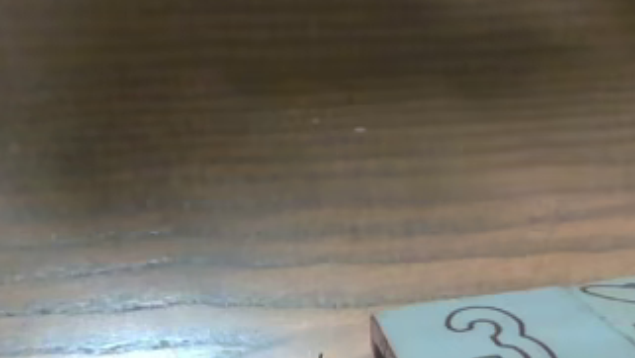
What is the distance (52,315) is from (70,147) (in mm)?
44

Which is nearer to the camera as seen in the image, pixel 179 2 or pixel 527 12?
pixel 179 2

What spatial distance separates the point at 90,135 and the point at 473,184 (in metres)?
0.110

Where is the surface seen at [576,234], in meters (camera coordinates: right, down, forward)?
(0.083, 0.018, 0.202)

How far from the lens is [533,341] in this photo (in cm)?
8.7

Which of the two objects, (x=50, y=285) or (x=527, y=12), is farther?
(x=527, y=12)

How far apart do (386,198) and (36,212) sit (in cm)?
9.4

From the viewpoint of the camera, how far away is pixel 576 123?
0.658 ft

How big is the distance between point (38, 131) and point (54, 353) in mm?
57

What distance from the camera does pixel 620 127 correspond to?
8.04 inches

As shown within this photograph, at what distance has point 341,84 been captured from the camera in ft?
0.601

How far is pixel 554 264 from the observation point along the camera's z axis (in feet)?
0.658

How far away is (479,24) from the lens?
0.192 metres

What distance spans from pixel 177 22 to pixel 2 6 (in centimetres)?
4.2

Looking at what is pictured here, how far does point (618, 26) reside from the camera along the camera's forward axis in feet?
0.665

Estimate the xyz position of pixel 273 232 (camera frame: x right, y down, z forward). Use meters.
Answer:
(-0.012, 0.015, 0.180)

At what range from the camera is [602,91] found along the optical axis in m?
0.202

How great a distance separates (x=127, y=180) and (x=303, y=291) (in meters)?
0.057

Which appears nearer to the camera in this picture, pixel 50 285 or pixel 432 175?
pixel 50 285

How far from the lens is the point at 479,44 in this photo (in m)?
0.192

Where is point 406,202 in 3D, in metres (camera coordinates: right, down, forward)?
(0.026, 0.007, 0.189)
